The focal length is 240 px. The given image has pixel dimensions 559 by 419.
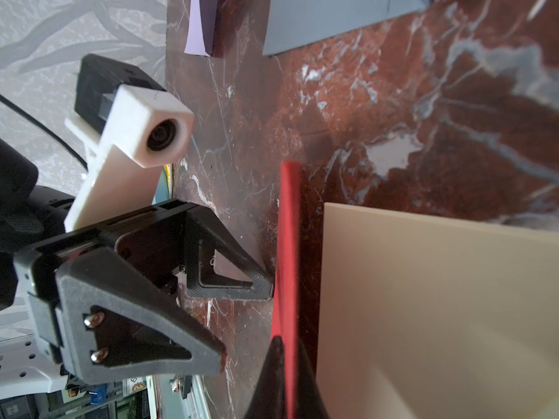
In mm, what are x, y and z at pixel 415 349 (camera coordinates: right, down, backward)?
(49, 47, -82)

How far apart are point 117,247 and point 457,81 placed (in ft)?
0.524

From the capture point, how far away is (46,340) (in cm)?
12.3

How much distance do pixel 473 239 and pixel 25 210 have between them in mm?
236

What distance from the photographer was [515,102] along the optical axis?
0.200 ft

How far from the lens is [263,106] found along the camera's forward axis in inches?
6.60

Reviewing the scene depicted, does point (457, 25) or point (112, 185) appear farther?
point (112, 185)

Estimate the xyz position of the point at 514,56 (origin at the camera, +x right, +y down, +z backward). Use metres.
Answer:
(0.062, -0.038, -0.061)

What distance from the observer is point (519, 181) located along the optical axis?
6.0cm

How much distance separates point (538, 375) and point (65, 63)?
26.99 inches

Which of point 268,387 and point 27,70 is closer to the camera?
point 268,387

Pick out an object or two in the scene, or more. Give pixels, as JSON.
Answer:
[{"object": "thin red strip", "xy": [289, 236]}]

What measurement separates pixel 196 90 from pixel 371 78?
10.58 inches

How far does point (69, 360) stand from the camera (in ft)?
0.399

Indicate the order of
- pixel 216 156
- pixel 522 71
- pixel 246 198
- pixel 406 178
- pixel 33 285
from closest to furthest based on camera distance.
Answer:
pixel 522 71
pixel 406 178
pixel 33 285
pixel 246 198
pixel 216 156

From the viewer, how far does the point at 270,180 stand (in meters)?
0.162

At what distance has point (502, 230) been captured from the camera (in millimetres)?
63

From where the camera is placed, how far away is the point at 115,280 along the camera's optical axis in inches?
4.29
